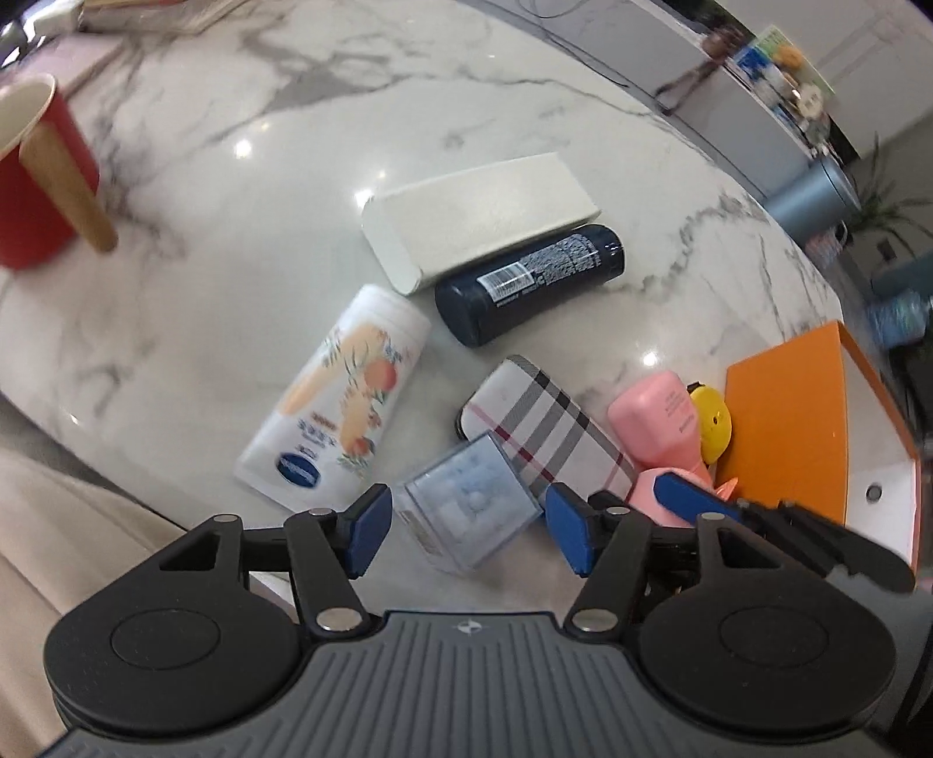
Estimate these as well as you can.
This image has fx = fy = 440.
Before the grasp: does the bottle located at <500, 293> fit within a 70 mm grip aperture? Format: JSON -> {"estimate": true}
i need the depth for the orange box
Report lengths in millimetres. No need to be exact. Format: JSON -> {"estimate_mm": 206}
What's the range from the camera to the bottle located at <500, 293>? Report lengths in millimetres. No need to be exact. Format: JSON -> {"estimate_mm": 222}
